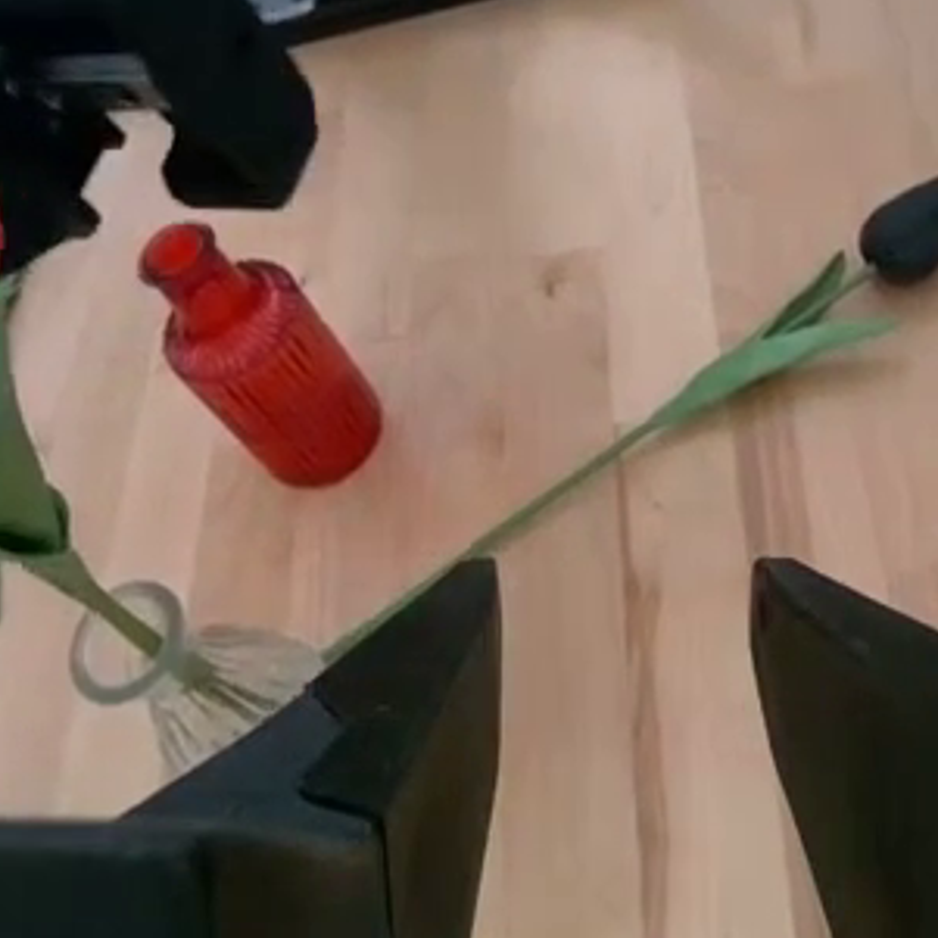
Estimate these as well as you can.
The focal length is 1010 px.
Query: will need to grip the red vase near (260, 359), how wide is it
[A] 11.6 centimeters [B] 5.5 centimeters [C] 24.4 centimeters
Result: B
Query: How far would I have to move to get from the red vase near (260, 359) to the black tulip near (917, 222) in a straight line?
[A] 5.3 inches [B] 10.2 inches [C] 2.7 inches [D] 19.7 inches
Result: B
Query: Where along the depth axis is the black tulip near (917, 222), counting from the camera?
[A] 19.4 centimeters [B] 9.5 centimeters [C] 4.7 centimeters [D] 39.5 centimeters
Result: D
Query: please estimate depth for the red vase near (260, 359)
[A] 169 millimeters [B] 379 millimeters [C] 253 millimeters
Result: B
